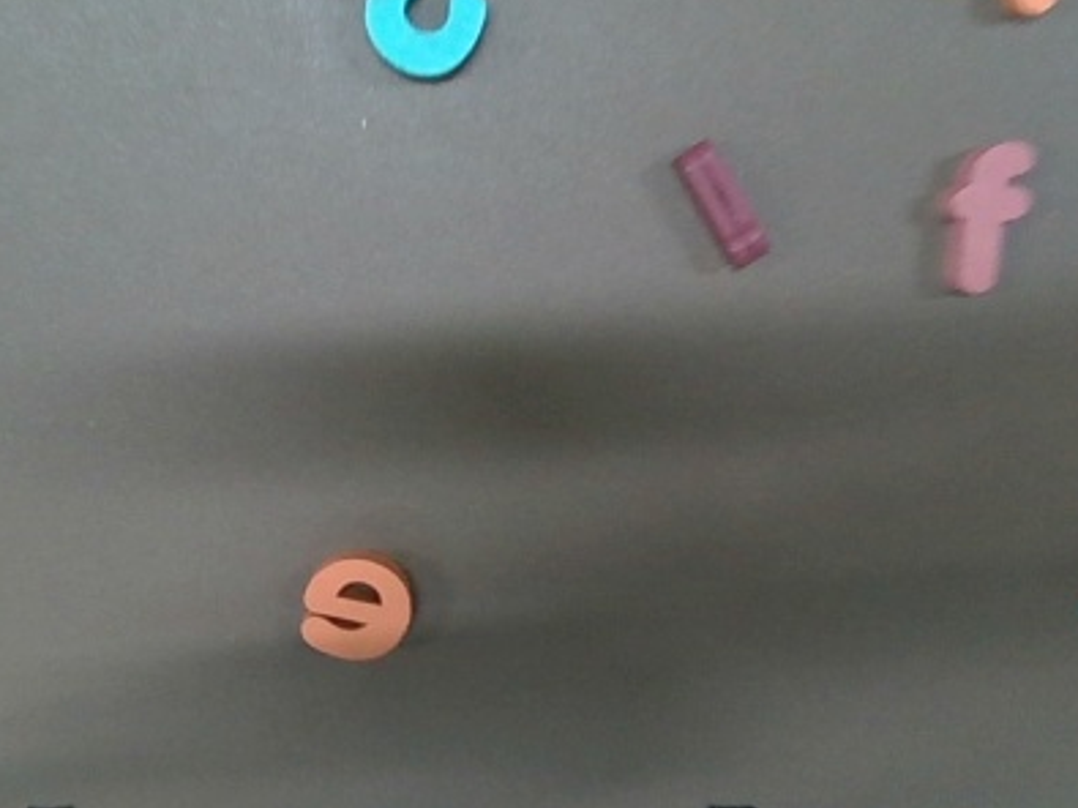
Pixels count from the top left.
Quick check: width of the orange letter at [347, 623]?
25 mm
Quick one: depth of the orange letter at [347, 623]?
1. 392 mm 2. 253 mm
2. 253 mm
